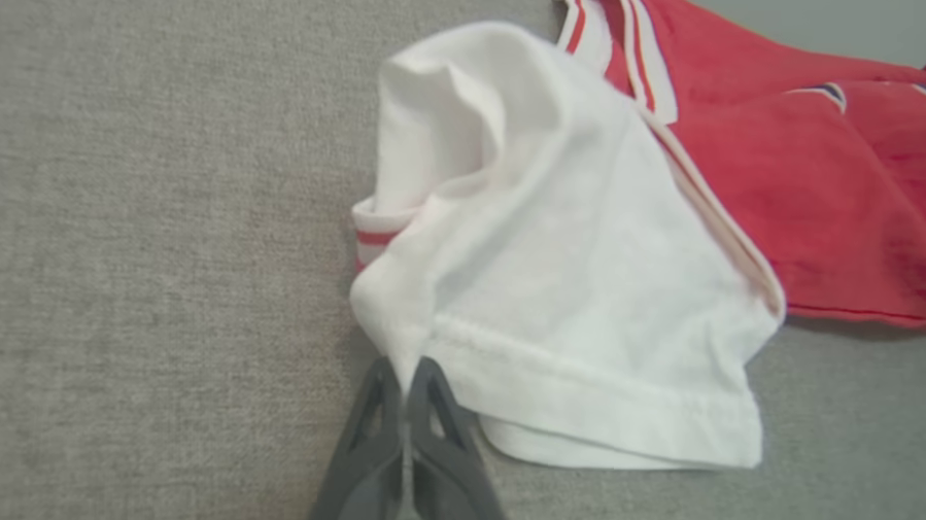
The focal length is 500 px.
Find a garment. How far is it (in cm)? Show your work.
Pixel: (564, 273)
Opposite edges: (535, 460), (598, 77)
Apparent size = √((598 - 535)² + (460 - 77)²) = 388 px
Real size ≈ 8.8 cm
Depth = focal length × real size / apparent size = 500 × 8.8 / 388 = 11.3 cm
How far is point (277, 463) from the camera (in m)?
0.10
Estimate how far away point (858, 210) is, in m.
0.16
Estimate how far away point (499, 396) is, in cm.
11.5
